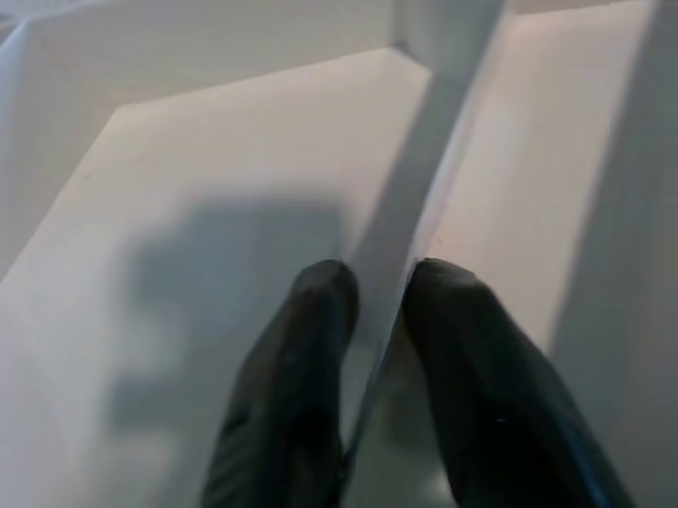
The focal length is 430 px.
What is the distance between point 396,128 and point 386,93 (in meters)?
0.017

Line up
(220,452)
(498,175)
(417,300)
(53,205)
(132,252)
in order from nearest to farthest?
(220,452) → (417,300) → (498,175) → (132,252) → (53,205)

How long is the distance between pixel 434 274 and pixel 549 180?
4.8 cm

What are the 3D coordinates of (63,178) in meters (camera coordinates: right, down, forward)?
(-0.132, -0.035, 0.198)

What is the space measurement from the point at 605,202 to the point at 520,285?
28 mm

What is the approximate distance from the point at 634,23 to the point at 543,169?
0.166 feet

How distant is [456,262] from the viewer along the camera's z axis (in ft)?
0.354

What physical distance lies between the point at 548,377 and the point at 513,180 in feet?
0.214

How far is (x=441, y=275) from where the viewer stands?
88 mm

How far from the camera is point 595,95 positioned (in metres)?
0.123

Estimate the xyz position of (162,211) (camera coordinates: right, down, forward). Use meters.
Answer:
(-0.068, -0.015, 0.159)

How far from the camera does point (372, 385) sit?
0.279ft

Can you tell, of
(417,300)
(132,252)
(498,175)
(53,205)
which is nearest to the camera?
(417,300)

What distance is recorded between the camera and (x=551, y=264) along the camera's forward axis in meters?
0.099

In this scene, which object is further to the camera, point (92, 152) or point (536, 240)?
point (92, 152)

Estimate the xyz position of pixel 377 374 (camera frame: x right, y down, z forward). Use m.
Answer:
(0.007, 0.025, 0.087)

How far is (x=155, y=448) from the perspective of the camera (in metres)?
0.108

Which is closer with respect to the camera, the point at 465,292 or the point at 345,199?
the point at 465,292

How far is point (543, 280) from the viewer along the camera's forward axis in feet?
0.323

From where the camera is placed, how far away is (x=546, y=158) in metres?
0.115

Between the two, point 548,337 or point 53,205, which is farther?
point 53,205

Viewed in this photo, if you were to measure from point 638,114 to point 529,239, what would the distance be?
0.043m

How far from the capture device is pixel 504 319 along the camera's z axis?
7.1cm
